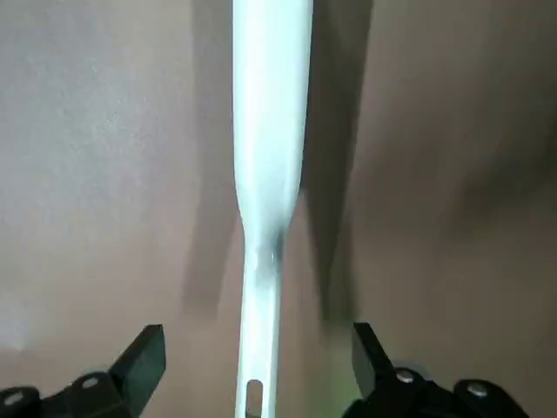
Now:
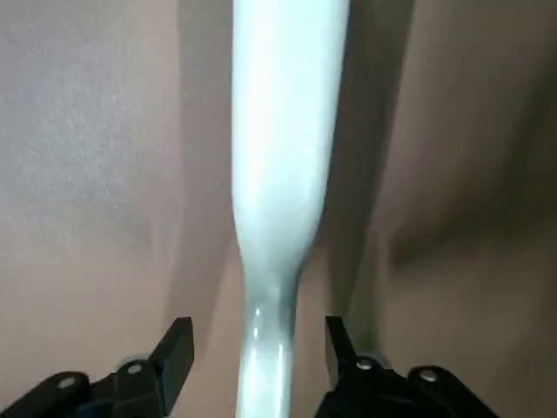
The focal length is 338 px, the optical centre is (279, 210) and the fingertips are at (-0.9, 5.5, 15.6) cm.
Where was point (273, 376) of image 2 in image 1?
[265, 310]
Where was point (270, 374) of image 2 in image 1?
[263, 309]
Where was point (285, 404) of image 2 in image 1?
[275, 336]
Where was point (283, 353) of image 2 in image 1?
[273, 292]
